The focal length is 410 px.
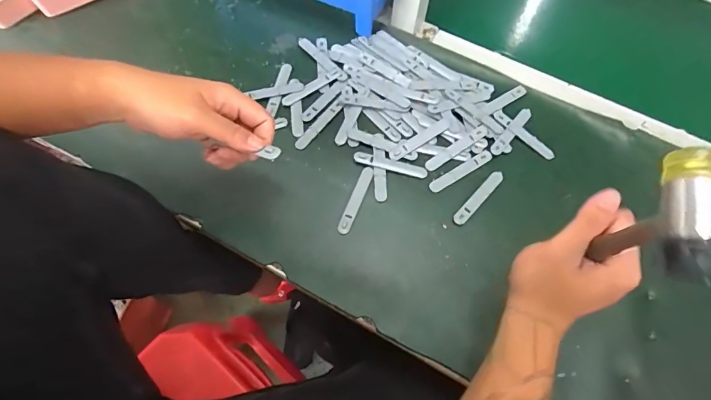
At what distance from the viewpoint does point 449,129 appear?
1.798ft

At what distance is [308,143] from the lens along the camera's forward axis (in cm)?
54.2

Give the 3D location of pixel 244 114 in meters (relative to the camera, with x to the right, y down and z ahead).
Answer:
(-0.107, -0.082, 0.395)

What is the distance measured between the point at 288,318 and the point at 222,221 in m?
0.700

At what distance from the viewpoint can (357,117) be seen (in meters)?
0.554

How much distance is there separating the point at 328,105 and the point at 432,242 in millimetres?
233

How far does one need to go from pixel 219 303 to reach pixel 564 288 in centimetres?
100.7

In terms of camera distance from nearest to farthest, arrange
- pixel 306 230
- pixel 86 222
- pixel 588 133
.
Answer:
pixel 86 222
pixel 306 230
pixel 588 133

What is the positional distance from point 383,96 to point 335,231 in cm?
20.7

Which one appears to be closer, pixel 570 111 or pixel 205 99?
pixel 205 99

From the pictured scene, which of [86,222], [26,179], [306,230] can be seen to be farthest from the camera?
[306,230]

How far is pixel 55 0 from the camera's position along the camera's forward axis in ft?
1.988

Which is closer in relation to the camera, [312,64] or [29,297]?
[29,297]

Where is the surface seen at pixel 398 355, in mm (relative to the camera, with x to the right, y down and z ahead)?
(58, 208, 546)

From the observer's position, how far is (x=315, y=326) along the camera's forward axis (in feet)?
3.643

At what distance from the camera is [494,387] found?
330 mm

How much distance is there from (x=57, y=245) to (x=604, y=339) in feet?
1.841

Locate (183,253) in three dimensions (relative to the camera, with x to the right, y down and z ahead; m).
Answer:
(-0.196, 0.061, 0.467)

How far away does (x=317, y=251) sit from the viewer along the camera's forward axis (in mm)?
477

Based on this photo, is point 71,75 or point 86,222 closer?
point 71,75

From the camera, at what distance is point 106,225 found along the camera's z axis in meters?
0.387

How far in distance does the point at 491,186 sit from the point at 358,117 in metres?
0.196

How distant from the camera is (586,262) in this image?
0.316 m
